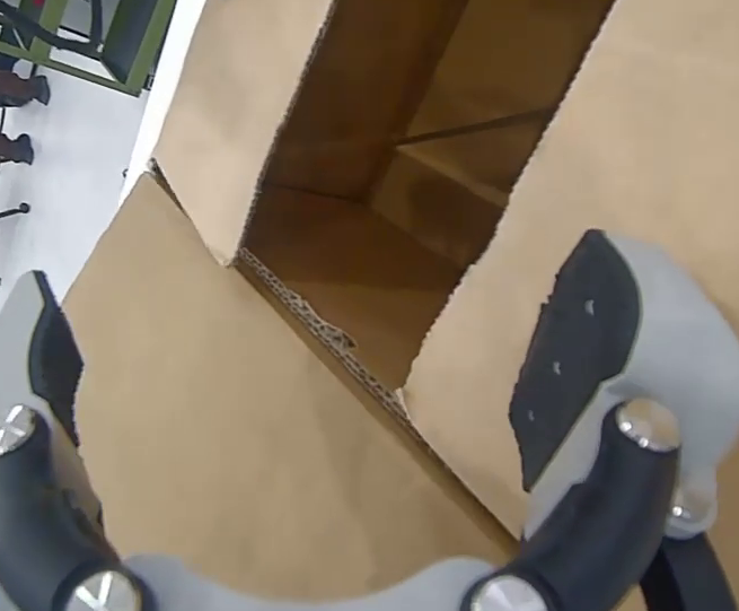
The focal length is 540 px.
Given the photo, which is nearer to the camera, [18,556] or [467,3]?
[18,556]

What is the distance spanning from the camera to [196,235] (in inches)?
8.76

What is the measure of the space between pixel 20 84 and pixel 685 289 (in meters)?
3.212

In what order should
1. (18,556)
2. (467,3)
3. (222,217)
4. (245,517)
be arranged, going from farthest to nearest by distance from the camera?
(467,3)
(222,217)
(245,517)
(18,556)

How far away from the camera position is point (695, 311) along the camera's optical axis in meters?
0.084

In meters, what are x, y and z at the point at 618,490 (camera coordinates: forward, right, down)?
(0.071, 0.031, 0.023)

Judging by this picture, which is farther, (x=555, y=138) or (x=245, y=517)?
(x=245, y=517)

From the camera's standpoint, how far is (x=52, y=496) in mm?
69

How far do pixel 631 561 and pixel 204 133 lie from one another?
213mm

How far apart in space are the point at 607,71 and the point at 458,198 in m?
0.199

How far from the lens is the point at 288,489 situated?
167 mm

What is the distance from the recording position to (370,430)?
6.09 inches

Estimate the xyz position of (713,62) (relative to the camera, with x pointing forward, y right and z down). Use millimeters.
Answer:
(101, 67, -47)

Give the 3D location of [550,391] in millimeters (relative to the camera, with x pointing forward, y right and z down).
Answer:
(95, 30, 14)

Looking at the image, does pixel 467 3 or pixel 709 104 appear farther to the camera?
pixel 467 3

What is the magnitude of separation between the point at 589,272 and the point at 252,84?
15.6cm

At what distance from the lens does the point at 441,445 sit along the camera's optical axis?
0.144 metres

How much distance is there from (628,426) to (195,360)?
16.5 centimetres

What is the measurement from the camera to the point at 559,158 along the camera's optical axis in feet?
0.398

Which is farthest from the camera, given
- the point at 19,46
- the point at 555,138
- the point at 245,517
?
the point at 19,46

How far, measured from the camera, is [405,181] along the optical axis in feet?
1.098

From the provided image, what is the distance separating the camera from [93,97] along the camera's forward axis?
2.196 meters

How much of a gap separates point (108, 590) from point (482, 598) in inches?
1.59
